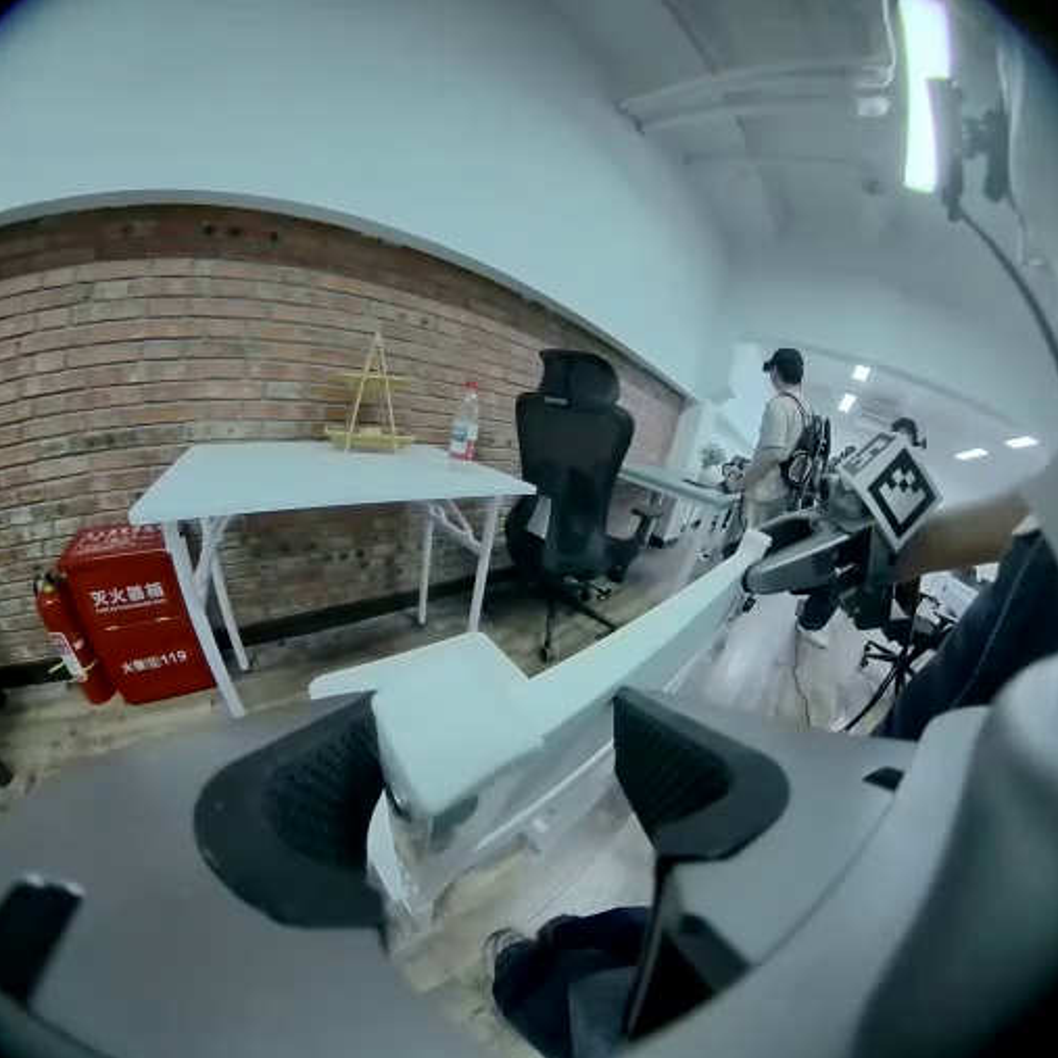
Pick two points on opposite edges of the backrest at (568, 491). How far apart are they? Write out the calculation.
Actual size ≈ 77.7 cm
Opposite edges: (561, 573), (580, 353)
Apparent size = √((580 - 561)² + (573 - 353)²) = 221 px
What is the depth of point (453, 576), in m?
1.55
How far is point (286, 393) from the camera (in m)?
0.80
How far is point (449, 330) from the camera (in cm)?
104.2
